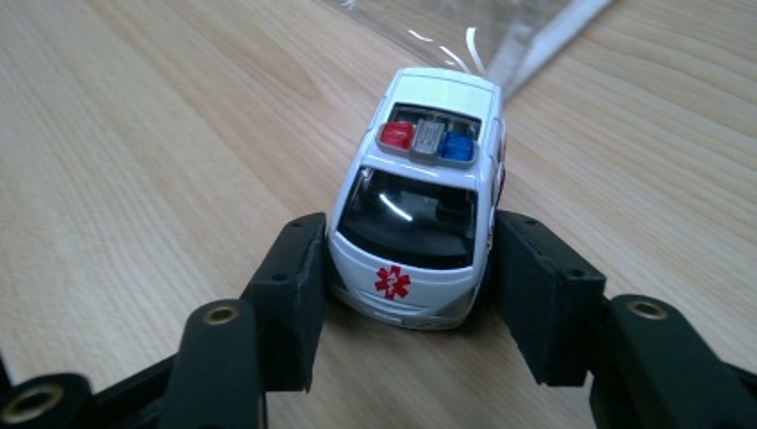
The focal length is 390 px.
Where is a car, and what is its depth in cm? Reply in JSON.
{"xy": [411, 227], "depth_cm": 8.5}
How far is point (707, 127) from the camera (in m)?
0.139
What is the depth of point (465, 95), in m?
0.093
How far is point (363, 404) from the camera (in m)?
0.095
